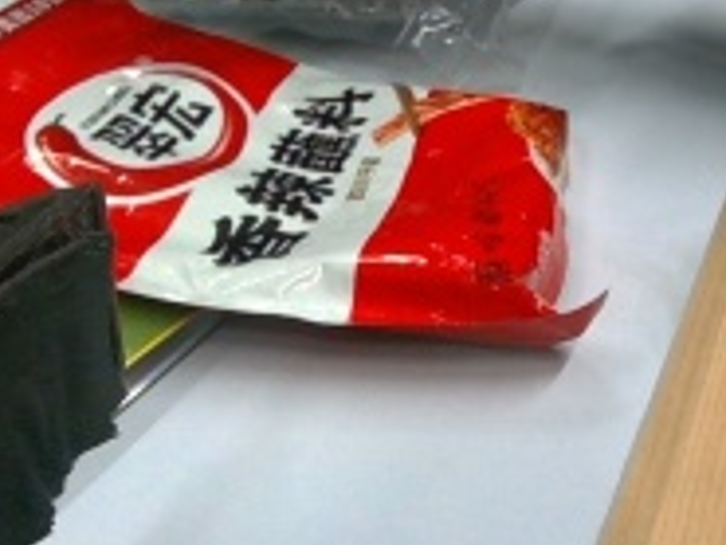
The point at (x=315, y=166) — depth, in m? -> 0.274
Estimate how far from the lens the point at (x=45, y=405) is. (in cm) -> 8.1
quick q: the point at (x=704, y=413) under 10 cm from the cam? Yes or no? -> no
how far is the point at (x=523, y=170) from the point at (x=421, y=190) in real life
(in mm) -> 32
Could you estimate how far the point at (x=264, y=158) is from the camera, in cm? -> 27.6
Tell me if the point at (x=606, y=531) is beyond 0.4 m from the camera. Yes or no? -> no
